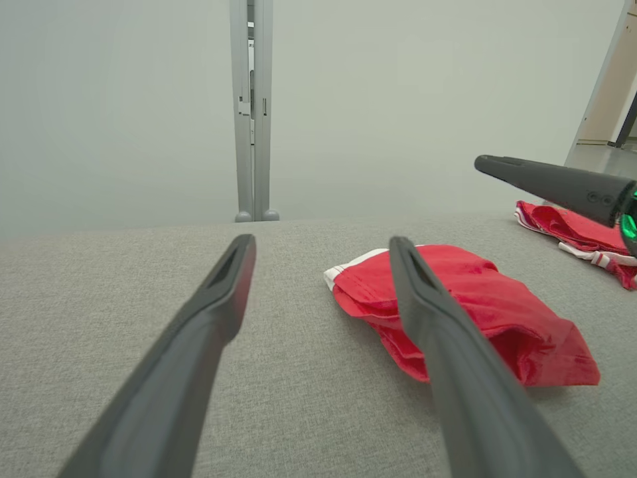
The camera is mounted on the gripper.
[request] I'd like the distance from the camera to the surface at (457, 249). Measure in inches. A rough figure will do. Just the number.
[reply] 14
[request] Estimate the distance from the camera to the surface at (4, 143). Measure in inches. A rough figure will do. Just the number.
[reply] 23
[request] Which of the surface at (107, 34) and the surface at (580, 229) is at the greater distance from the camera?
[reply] surface at (107, 34)
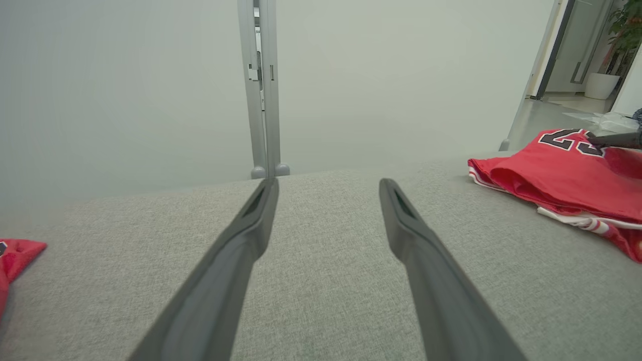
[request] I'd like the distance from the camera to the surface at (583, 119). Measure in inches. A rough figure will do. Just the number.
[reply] 95
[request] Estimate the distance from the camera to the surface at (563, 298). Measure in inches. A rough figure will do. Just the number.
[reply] 7
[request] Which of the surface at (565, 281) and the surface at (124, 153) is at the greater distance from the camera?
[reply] surface at (124, 153)
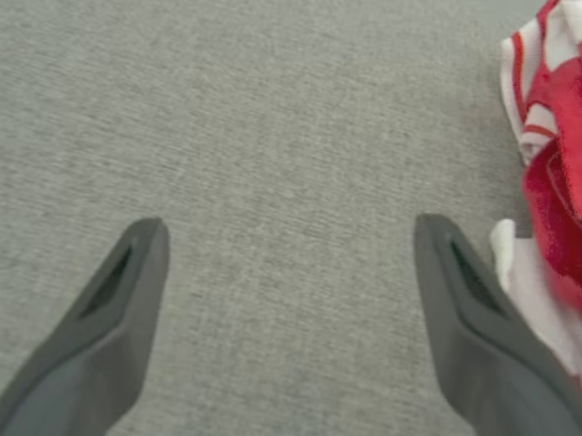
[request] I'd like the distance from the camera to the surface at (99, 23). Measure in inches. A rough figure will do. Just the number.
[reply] 8
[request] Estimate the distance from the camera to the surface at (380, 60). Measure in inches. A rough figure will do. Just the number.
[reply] 9
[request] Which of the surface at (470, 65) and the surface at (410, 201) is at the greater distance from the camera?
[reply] surface at (470, 65)
